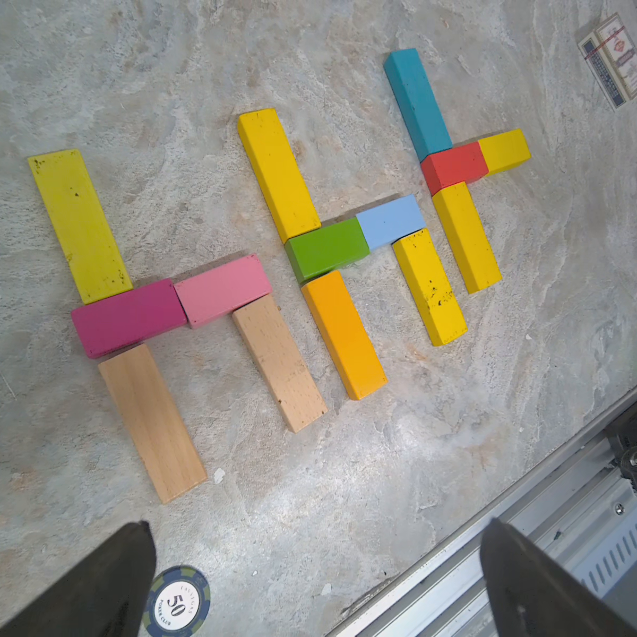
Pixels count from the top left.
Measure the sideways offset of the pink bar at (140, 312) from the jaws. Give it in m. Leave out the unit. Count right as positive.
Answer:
-0.112
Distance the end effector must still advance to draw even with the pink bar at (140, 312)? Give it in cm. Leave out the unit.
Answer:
14.4
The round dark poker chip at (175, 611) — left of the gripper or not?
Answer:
Yes.
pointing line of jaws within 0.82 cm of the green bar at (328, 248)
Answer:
No.
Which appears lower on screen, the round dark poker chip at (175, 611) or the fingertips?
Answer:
The round dark poker chip at (175, 611).
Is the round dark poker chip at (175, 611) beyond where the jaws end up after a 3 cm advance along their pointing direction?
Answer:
Yes.
